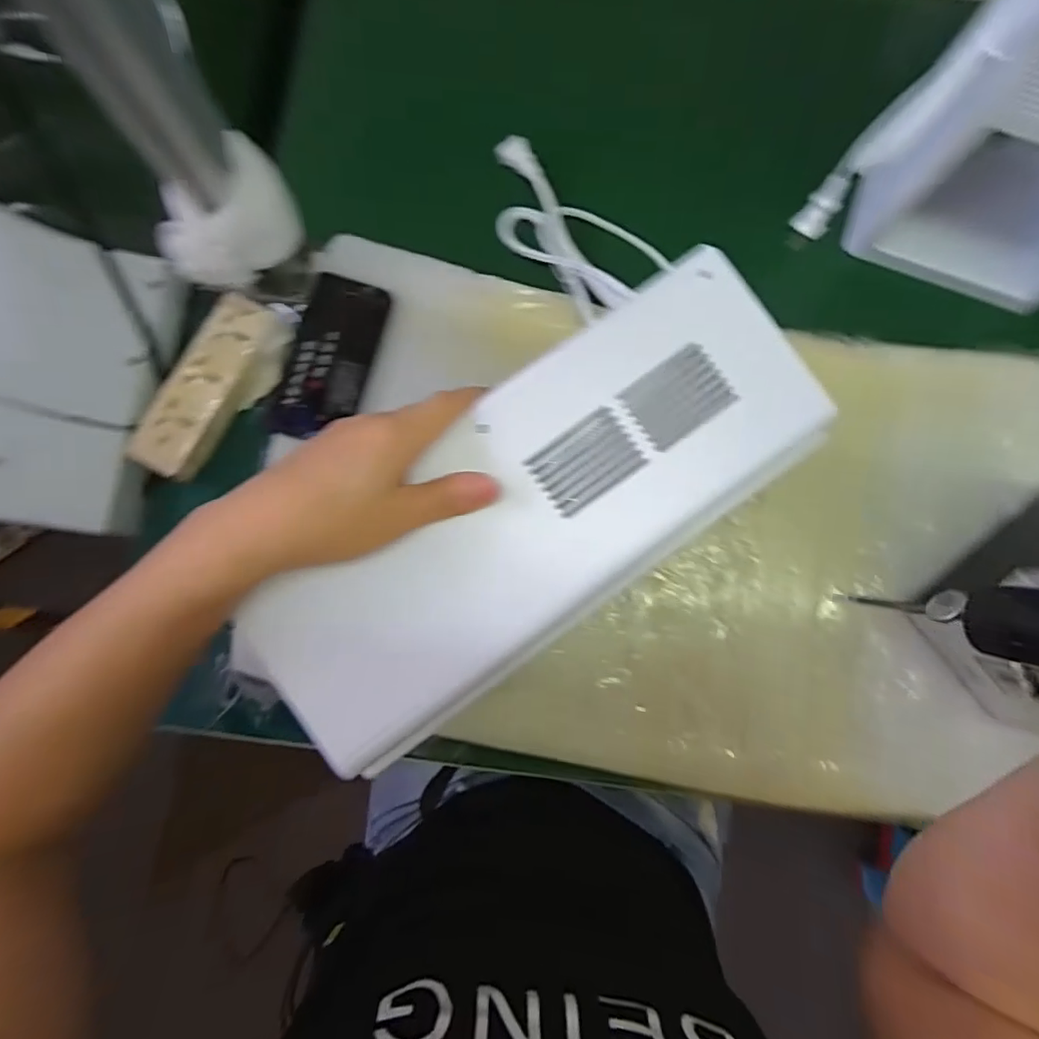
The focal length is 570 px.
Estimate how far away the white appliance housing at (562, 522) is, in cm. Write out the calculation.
Opposite edges: (282, 696), (779, 324)
Actual span ≈ 35.1 cm
Span in pixels = √((779 − 282)² + (696 − 324)²) = 621 px
Distance = focal length × actual span / span in pixels = 570 × 35.1 / 621 = 32.2 cm
